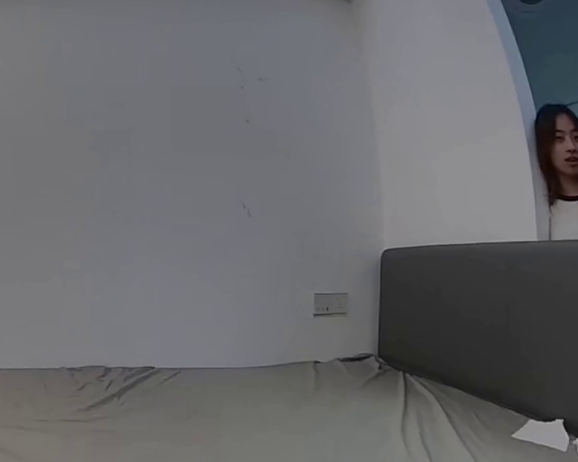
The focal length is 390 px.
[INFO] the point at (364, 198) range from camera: 1.84 m.
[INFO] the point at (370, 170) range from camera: 1.88 m.
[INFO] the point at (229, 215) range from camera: 1.57 m.
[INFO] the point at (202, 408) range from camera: 0.99 m.
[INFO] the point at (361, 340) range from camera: 1.77 m.
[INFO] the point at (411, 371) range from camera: 1.51 m.
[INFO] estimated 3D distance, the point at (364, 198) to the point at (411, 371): 0.79 m.
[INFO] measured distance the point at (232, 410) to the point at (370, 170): 1.30 m.
